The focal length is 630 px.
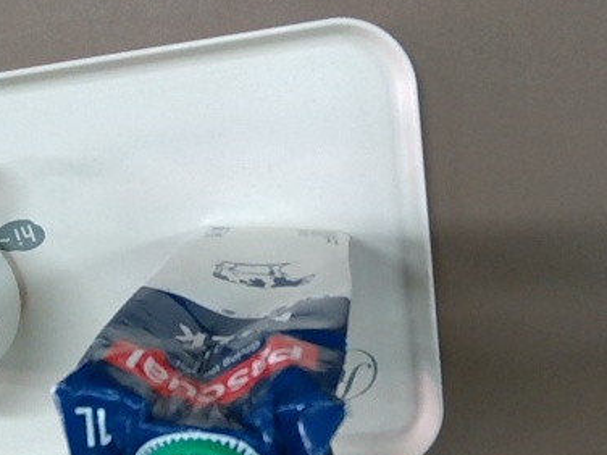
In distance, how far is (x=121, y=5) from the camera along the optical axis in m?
0.291

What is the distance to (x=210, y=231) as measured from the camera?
0.293 m

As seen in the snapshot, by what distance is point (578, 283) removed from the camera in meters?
0.309

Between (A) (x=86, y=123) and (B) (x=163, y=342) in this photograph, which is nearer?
(B) (x=163, y=342)

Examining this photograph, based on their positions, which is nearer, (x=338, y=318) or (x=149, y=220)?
(x=338, y=318)

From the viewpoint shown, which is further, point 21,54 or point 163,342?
point 21,54

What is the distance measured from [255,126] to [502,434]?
199mm

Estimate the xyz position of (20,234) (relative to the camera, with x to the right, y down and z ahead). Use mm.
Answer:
(-146, 4, 311)

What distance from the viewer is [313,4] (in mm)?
289

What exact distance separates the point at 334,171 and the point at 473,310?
0.317 feet

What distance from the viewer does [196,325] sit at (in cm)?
15.0

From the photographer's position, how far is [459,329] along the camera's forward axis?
31.4 centimetres

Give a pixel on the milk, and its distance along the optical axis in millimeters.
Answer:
(218,376), 127 millimeters

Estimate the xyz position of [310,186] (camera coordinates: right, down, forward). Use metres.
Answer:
(0.003, -0.020, 0.302)

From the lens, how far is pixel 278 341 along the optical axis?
13.8cm

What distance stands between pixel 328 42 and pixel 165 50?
2.96 inches

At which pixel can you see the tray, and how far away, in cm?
[218, 120], 29.8 cm

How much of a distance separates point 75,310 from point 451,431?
204mm

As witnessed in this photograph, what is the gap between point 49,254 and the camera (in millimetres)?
312
